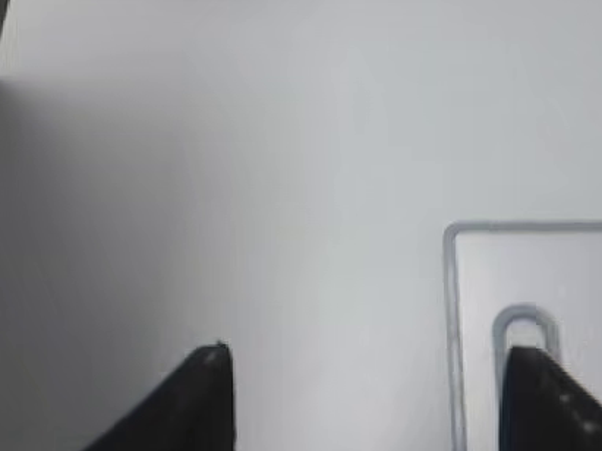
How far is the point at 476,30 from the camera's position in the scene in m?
0.526

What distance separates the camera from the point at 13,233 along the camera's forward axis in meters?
0.531

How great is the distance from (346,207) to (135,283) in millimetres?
153

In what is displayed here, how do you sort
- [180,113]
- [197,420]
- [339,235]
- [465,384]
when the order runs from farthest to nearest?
[180,113] > [339,235] > [465,384] > [197,420]

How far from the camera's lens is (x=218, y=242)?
19.82 inches

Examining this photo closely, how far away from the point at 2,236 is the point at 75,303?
78mm

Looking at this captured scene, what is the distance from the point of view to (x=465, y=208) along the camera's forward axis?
0.481 metres

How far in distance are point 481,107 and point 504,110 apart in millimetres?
17

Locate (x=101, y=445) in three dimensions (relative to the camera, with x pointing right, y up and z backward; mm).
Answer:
(-24, -26, -89)

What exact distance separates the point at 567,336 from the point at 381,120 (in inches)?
7.67

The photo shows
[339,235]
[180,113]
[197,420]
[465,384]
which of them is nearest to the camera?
[197,420]

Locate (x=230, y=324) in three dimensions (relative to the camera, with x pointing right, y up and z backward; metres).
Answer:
(-0.046, -0.065, -0.483)

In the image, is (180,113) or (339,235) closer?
(339,235)

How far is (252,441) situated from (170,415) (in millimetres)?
378

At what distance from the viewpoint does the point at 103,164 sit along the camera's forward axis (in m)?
0.538

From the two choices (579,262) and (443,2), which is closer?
(579,262)

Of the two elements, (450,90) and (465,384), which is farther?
(450,90)

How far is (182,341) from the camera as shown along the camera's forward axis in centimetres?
48.5

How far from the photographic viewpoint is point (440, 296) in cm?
46.5

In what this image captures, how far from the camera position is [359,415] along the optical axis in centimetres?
45.1

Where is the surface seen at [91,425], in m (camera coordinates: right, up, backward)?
(-0.133, -0.128, -0.477)

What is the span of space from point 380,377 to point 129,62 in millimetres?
306

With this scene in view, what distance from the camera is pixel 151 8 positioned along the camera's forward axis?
0.578 metres
